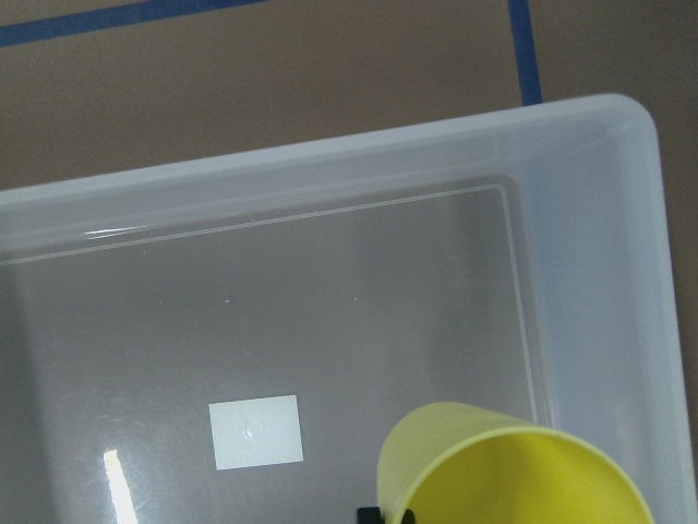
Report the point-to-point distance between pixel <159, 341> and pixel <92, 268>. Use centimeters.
5.0 centimetres.
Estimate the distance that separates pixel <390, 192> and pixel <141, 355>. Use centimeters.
15.0 centimetres.
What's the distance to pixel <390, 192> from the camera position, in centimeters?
25.3 centimetres.
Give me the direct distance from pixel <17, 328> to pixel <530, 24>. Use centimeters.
29.8 centimetres.
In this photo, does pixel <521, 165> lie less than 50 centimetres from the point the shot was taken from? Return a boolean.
True
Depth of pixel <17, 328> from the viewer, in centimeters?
25.5 centimetres.
